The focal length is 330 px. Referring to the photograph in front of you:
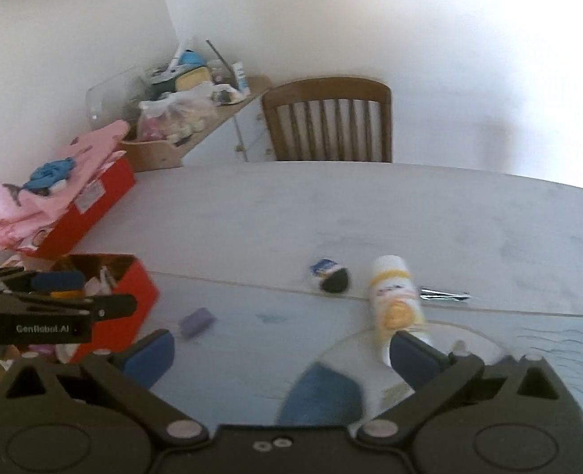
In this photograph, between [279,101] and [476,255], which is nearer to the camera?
[476,255]

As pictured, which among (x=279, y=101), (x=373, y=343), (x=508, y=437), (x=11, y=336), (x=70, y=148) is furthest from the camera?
(x=279, y=101)

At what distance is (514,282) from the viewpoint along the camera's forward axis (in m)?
0.313

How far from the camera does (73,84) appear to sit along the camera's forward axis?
70.7 centimetres

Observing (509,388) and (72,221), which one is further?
(72,221)

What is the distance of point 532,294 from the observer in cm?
29.4

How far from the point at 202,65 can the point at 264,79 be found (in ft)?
0.805

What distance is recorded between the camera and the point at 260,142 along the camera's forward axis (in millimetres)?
1121

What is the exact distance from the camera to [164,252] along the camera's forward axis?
483 mm

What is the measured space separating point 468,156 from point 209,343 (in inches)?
44.64

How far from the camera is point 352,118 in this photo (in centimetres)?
108.8

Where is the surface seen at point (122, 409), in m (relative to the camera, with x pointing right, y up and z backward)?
(-0.038, -0.038, -0.059)

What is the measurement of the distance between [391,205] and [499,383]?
1.351 feet

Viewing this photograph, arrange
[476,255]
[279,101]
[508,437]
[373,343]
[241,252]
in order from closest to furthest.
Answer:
[508,437] → [373,343] → [476,255] → [241,252] → [279,101]

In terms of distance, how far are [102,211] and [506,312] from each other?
73.1 centimetres

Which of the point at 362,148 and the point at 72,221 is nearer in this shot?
the point at 72,221

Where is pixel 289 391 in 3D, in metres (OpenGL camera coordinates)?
(-0.001, -0.139, -0.276)

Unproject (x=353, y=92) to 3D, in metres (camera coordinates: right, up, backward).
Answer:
(0.204, 0.478, -1.010)

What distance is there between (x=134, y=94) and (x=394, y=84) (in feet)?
2.742

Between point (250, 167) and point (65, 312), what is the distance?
20.25 inches

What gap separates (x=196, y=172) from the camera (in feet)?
2.251

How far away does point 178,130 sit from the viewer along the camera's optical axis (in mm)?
778

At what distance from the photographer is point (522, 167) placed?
1018 millimetres
